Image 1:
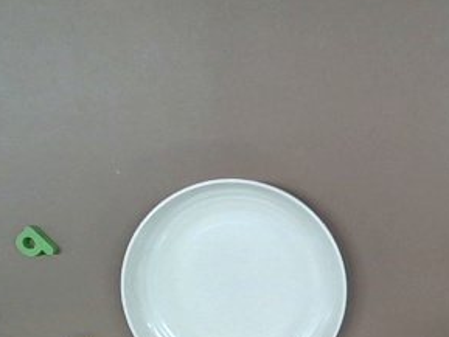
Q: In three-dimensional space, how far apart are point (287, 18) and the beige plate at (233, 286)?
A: 24.0 centimetres.
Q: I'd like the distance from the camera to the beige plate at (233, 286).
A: 54.9 centimetres.
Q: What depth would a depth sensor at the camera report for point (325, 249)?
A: 51.9 centimetres.
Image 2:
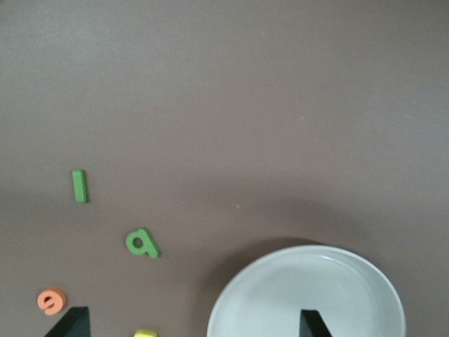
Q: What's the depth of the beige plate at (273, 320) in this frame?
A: 36.4 centimetres.
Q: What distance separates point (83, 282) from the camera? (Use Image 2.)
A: 36.0 centimetres.
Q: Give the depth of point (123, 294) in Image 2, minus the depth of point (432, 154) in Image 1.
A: -15.1 centimetres.
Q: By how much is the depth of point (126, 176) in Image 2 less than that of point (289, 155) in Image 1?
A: 19.1 centimetres.
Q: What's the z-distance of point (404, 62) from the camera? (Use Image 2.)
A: 33.7 centimetres.
